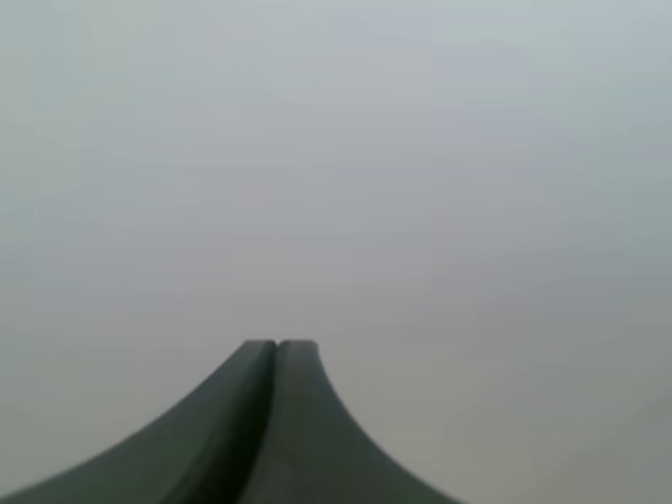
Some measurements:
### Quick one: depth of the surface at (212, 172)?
0.483m

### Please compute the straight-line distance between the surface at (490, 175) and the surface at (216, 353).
0.270m

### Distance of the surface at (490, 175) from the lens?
0.477m

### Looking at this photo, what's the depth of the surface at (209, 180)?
0.484m

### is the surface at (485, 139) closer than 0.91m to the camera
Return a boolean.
true

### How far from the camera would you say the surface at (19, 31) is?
0.451m

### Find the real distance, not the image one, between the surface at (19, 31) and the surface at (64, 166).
0.107m

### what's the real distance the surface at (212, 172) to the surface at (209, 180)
0.007m

